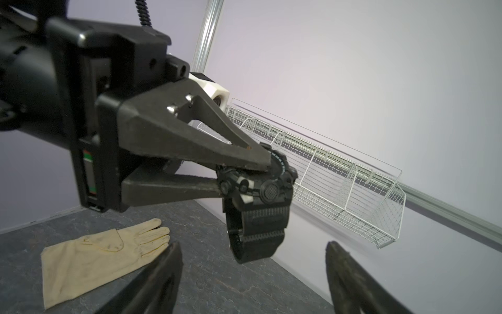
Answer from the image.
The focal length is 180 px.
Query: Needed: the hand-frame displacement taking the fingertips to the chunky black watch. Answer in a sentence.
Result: I'd say 0.003 m right, 0.024 m up and 0.017 m forward.
